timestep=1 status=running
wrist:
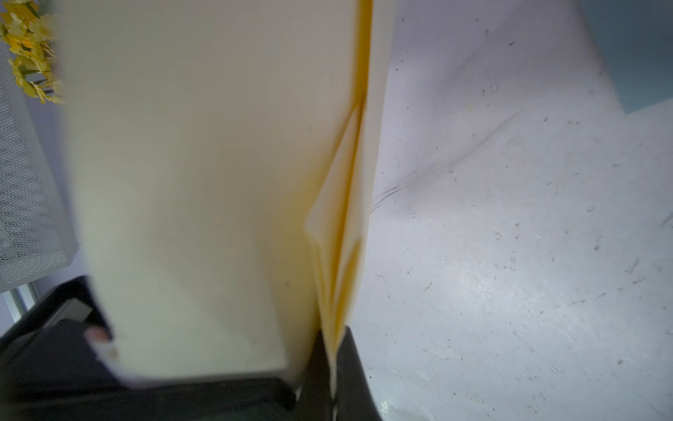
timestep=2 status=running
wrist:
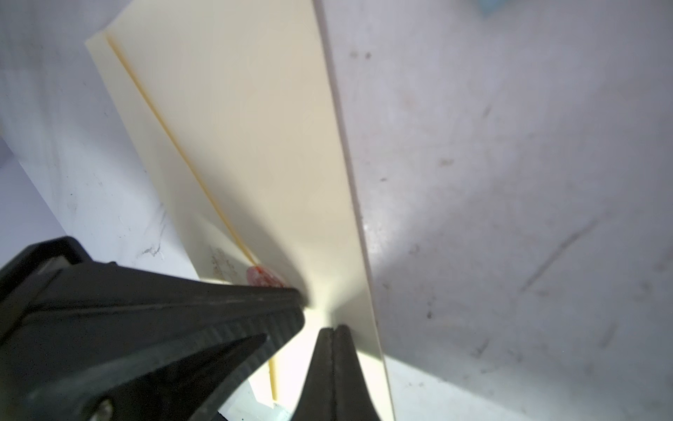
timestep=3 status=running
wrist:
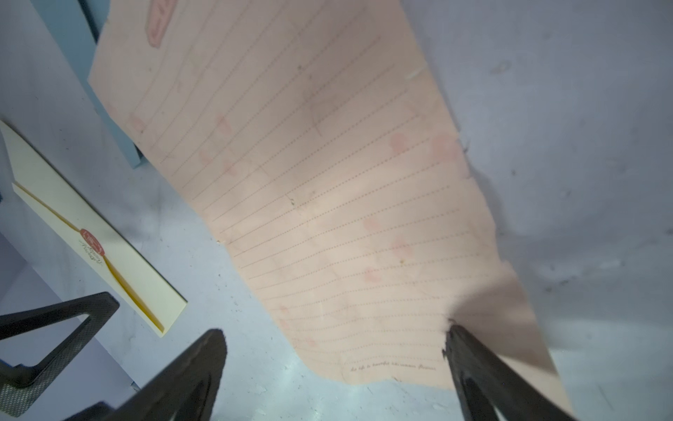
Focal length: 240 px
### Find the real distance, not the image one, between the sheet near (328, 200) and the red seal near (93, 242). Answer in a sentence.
Between the sheet near (328, 200) and the red seal near (93, 242), the distance is 27.1 centimeters.

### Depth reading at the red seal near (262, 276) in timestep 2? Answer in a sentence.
From where the picture was taken, the red seal near (262, 276) in timestep 2 is about 11.1 centimeters away.

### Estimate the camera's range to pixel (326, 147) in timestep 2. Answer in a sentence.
The estimated depth of pixel (326, 147) in timestep 2 from the camera is 6.7 centimeters.

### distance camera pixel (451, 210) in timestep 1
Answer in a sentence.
Seen from the camera, pixel (451, 210) in timestep 1 lies at a depth of 19.7 centimeters.

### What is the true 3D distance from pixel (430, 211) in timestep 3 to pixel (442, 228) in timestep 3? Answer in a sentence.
The distance of pixel (430, 211) in timestep 3 from pixel (442, 228) in timestep 3 is about 0.8 centimeters.

